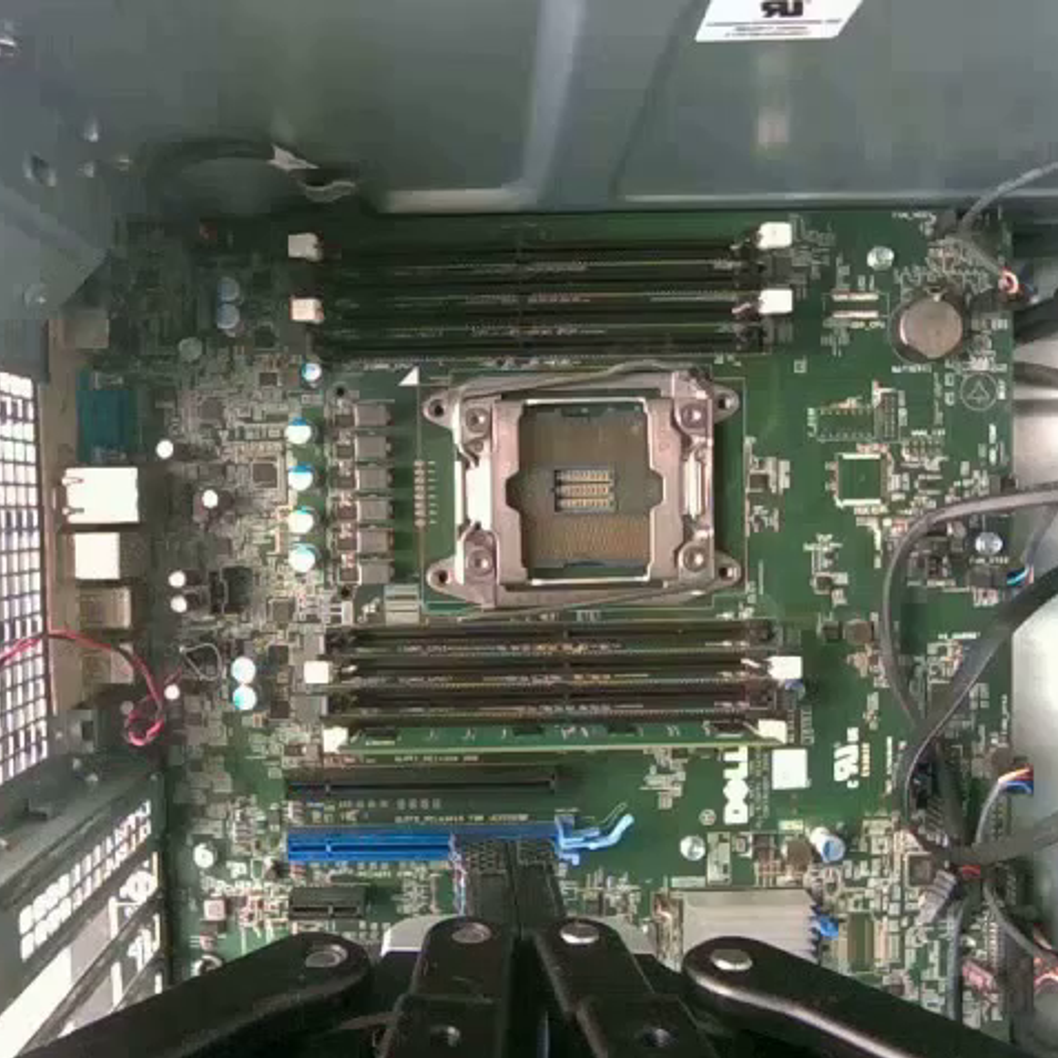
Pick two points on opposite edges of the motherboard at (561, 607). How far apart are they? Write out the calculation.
Actual size: about 25.8 cm
Edges: (82, 606), (876, 609)
Apparent size = sqrt((876 - 82)^2 + (609 - 606)^2) = 794 px
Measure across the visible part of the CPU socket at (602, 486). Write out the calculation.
Actual size: about 8.3 cm
Edges: (456, 488), (711, 485)
Apparent size = sqrt((711 - 456)^2 + (488 - 485)^2) = 255 px
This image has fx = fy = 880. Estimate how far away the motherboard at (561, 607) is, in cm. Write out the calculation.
Distance from the camera = focal length * actual size / apparent size = 880 * 25.8 / 794 = 28.6 cm
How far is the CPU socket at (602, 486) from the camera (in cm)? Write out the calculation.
Distance from the camera = focal length * actual size / apparent size = 880 * 8.3 / 255 = 28.6 cm
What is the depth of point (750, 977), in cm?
9.7
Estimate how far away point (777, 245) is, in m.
0.282
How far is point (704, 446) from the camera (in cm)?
28.5
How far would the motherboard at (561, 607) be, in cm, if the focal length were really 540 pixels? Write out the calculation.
Distance from the camera = focal length * actual size / apparent size = 540 * 25.8 / 794 = 17.5 cm
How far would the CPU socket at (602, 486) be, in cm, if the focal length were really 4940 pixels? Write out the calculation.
Distance from the camera = focal length * actual size / apparent size = 4940 * 8.3 / 255 = 160.8 cm
